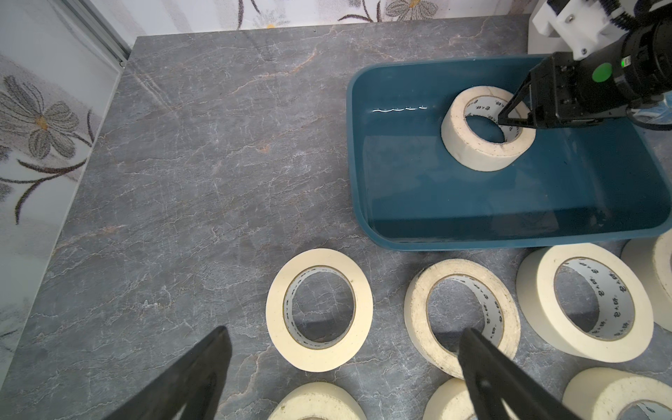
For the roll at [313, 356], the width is 114 mm.
